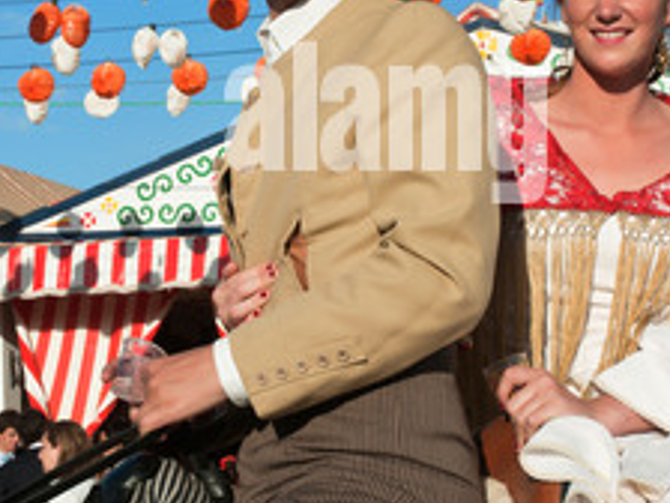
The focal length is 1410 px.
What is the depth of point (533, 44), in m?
10.80
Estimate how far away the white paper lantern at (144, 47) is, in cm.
1084.4
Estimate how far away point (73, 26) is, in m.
10.36
